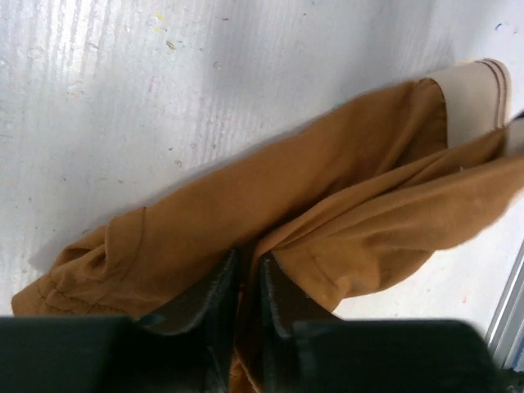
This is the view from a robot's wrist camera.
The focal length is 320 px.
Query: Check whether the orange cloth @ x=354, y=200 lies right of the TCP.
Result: yes
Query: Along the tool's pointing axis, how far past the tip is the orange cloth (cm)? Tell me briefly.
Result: About 1.3 centimeters, forward only.
